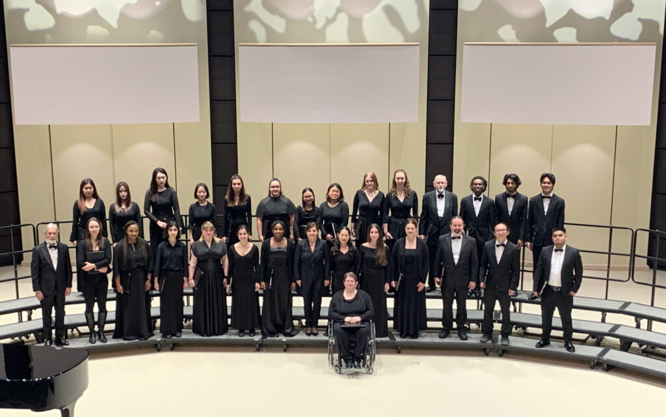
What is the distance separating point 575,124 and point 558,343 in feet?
12.7

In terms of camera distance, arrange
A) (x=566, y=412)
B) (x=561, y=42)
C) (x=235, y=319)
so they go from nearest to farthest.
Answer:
1. (x=566, y=412)
2. (x=235, y=319)
3. (x=561, y=42)

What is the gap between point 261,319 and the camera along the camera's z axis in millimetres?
7805

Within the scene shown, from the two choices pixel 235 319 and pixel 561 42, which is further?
pixel 561 42

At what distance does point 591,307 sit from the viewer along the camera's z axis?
801 cm

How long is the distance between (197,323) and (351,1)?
5.28 m

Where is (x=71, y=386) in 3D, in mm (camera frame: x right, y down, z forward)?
(-2038, 1385, 5285)

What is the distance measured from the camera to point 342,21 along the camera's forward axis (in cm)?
1016

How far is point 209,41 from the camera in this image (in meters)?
10.4

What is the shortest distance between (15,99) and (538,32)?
7.74 m

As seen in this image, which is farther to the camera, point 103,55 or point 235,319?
point 103,55

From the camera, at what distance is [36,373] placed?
5219 millimetres

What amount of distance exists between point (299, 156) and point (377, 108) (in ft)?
4.88

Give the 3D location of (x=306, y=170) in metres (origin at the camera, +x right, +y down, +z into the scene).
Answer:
(-0.42, -0.60, 10.68)

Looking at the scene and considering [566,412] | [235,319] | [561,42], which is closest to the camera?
[566,412]

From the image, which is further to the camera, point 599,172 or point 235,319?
point 599,172

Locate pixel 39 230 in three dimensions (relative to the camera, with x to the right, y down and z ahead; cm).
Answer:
(-460, 35, 1066)

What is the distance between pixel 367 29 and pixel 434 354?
5033 millimetres

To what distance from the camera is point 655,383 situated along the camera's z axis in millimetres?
6926

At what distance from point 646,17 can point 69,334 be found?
9.00 meters

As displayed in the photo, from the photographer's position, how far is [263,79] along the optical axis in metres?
10.1

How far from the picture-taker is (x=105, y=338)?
7.67 metres

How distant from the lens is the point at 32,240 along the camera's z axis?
10.8m
